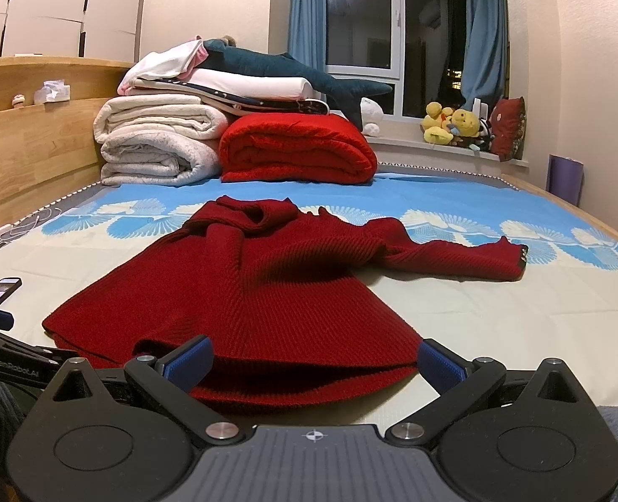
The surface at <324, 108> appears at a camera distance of 119.0 cm.
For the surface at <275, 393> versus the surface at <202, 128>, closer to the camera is the surface at <275, 393>.
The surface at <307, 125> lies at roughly 106.9 cm from the camera.
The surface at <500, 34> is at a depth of 165.4 cm.
